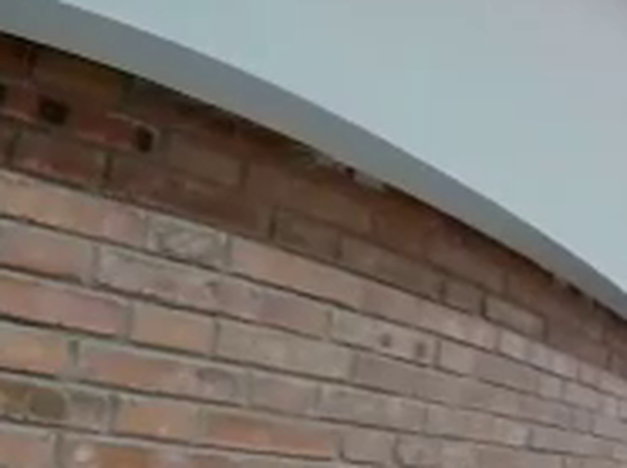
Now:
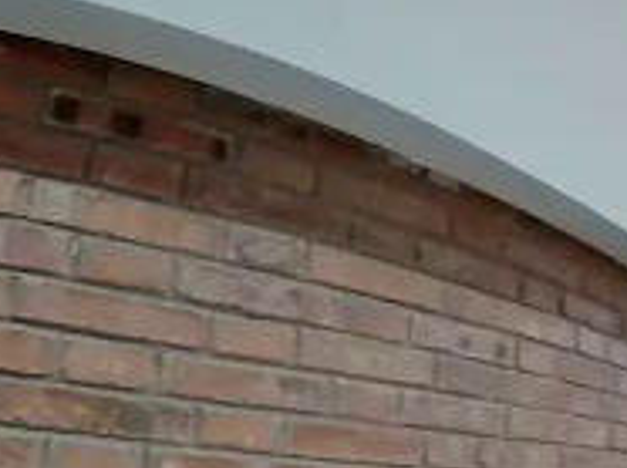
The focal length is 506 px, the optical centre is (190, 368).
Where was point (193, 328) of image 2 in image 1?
[111, 316]
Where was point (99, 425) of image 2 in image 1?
[12, 410]
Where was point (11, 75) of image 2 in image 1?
out of view
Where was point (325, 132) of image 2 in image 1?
[252, 129]
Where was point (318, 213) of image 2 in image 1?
[240, 207]
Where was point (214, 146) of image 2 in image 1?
[139, 137]
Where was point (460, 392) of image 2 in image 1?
[378, 388]
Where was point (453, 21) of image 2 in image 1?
[383, 26]
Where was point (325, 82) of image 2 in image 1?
[248, 78]
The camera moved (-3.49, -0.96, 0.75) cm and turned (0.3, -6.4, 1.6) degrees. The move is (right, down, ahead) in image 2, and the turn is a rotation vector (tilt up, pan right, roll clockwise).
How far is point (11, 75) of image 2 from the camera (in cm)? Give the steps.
In image 1: out of view, so can't triangulate
Depth by eye ≈ 54.0 cm
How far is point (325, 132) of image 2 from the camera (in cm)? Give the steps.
In image 1: (252, 129)
Lens distortion: too large to triangulate
Depth by eye ≈ 66.0 cm
